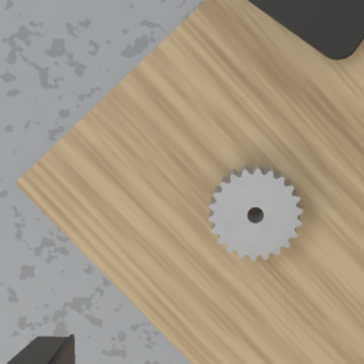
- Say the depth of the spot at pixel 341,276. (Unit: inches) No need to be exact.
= 13
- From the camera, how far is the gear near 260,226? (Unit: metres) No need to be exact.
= 0.30
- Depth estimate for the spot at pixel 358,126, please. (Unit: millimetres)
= 304
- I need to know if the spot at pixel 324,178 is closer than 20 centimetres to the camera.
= No
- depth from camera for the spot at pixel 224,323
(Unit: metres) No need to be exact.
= 0.33
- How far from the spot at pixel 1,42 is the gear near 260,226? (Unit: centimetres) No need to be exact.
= 17
